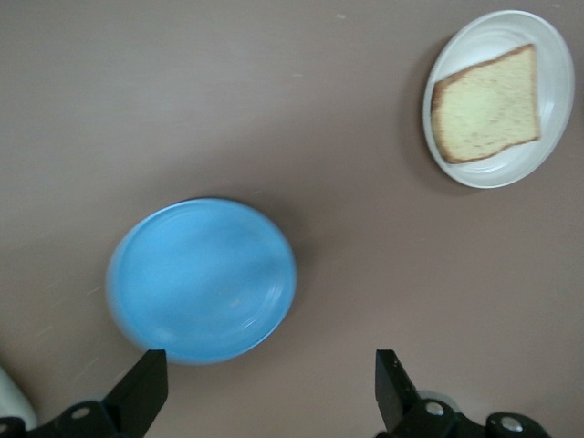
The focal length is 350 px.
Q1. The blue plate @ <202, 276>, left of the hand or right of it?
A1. left

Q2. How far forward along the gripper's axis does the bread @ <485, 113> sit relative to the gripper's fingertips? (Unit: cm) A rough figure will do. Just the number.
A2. 27

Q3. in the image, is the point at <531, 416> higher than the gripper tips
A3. no

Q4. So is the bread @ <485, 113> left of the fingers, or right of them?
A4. right

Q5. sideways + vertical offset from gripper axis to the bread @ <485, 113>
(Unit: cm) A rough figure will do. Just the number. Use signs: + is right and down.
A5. (24, -17)

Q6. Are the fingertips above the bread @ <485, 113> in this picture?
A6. no

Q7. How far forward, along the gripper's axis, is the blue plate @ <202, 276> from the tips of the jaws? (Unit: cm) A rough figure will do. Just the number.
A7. 24

